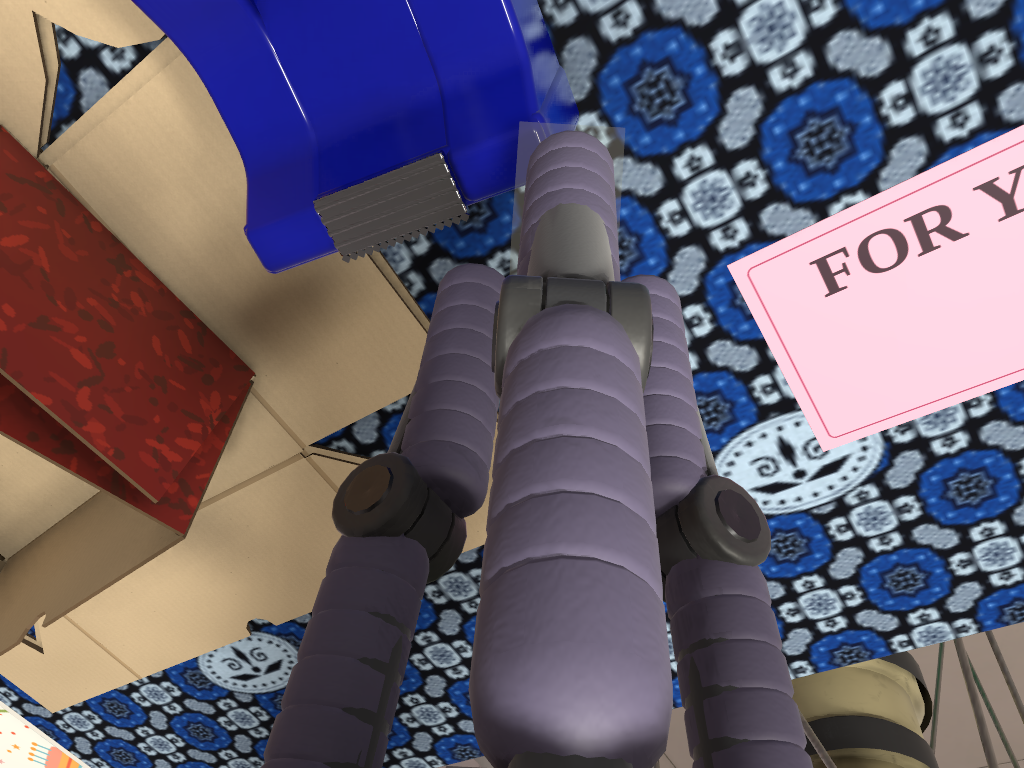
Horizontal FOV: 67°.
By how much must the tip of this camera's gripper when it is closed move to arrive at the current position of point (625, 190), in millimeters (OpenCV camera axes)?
(24, -40, 90)

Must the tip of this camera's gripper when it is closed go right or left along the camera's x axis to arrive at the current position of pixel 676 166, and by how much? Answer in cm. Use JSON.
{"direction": "right", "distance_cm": 3.7}

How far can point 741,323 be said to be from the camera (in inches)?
9.31

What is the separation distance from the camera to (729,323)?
0.778ft

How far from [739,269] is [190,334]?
0.173 m

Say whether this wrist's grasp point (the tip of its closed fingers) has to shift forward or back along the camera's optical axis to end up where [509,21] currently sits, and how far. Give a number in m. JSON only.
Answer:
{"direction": "forward", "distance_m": 0.032}

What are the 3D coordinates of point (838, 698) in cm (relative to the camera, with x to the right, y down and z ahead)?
(29.6, 28.5, 70.2)

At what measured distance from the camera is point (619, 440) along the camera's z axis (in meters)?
0.064

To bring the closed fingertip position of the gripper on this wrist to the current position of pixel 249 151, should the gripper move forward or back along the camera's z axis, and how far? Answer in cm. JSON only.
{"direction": "forward", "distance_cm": 5.4}

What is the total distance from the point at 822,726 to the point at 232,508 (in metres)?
0.595

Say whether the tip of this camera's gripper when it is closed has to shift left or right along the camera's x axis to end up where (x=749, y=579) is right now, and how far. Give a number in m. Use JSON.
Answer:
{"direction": "right", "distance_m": 0.023}

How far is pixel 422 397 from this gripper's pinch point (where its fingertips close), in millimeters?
30

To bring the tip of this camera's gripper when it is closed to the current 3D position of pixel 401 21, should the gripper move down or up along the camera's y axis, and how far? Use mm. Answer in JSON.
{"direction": "up", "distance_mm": 63}

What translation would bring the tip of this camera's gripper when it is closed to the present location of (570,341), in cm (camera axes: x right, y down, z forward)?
(-0.3, 1.0, -5.7)

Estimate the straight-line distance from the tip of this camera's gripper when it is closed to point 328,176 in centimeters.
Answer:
7.5

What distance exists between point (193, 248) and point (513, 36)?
5.24 inches

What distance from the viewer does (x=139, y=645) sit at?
0.361 meters

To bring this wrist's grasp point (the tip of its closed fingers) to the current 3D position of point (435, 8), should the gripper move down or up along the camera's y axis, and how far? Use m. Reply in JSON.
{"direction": "up", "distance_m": 0.065}

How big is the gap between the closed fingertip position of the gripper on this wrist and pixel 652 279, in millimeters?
19

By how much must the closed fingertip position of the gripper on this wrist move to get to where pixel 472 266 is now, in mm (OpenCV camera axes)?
(-15, -7, 9)
